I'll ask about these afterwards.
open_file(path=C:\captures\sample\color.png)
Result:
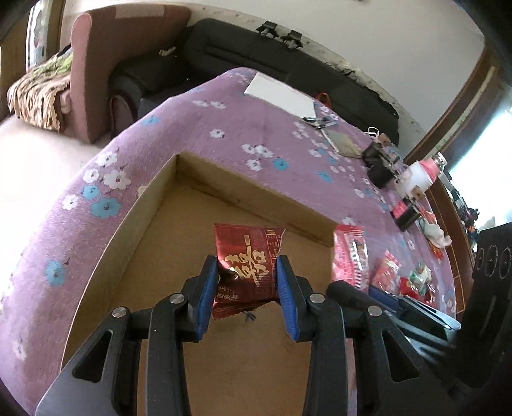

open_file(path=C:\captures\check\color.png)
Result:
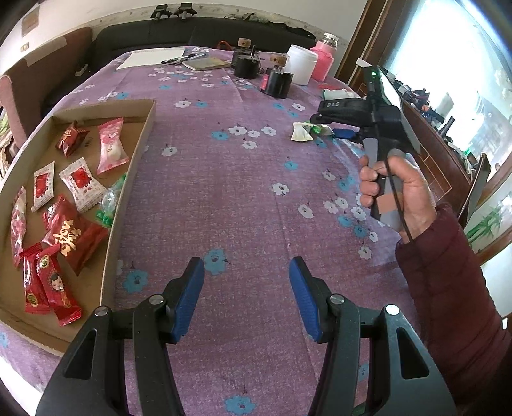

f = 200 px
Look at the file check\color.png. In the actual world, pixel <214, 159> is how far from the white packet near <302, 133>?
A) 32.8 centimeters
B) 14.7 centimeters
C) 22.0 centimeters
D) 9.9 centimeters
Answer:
B
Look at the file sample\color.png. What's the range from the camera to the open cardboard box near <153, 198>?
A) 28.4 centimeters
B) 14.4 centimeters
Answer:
B
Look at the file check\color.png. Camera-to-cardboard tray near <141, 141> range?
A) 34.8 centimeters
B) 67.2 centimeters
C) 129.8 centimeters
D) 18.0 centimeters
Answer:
D
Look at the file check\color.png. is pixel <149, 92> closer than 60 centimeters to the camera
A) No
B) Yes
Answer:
B
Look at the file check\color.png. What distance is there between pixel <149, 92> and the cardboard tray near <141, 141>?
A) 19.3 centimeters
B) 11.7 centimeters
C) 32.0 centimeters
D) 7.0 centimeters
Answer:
A
